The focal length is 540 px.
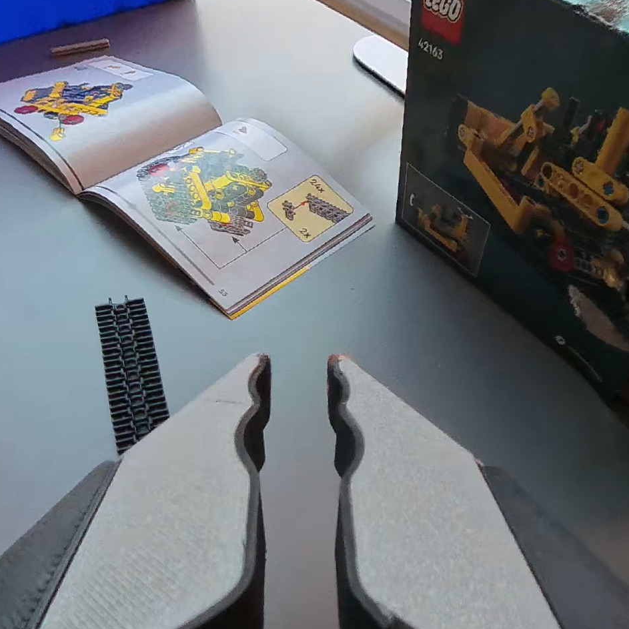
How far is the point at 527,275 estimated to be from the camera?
0.761 ft

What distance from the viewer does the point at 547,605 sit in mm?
66

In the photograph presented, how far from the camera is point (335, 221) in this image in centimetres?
28.6

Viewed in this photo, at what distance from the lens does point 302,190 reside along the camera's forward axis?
0.292m

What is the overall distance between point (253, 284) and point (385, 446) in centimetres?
16.4

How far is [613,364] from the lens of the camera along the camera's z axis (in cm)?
20.9

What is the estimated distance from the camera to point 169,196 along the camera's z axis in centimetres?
27.1

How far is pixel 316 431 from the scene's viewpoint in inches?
7.91

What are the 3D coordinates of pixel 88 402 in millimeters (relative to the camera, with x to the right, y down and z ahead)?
(-87, 35, 202)

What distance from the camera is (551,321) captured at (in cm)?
23.2

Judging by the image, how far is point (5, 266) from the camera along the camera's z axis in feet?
0.823

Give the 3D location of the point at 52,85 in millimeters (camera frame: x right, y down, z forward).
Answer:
(-156, -130, 346)

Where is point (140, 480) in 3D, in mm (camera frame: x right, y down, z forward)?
(-30, 29, 87)
